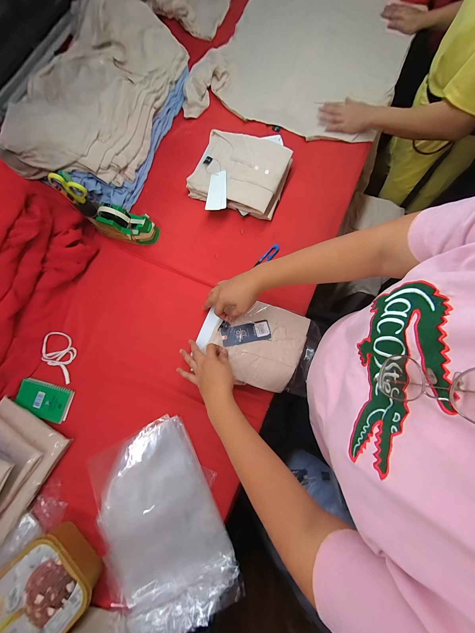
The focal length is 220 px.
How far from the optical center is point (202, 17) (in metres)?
0.799

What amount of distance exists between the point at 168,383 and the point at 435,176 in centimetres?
115.0

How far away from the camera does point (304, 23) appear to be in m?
0.776

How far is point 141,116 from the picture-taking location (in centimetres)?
65.9

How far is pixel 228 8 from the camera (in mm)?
799

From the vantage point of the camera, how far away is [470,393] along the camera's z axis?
0.173 meters

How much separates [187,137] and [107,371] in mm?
764

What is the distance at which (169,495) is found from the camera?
52.1cm

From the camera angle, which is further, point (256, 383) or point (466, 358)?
point (256, 383)

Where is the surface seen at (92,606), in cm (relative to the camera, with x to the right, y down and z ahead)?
(-31.2, 62.6, 48.1)

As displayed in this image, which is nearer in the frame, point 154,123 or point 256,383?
point 256,383

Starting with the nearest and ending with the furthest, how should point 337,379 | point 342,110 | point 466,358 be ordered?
1. point 466,358
2. point 337,379
3. point 342,110

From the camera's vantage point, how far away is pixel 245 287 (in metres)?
0.472

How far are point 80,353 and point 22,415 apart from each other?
0.606 feet

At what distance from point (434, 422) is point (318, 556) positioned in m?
0.209

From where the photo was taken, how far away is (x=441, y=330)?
0.197m

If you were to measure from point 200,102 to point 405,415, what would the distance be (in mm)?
997

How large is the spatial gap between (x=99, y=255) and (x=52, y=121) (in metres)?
0.341

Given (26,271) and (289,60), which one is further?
(289,60)

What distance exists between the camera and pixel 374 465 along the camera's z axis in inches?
8.46

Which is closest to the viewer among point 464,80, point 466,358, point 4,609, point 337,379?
point 466,358

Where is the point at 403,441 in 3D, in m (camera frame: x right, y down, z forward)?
(0.152, 0.114, 0.204)

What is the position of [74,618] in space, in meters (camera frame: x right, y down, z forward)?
(-0.313, 0.581, 0.429)
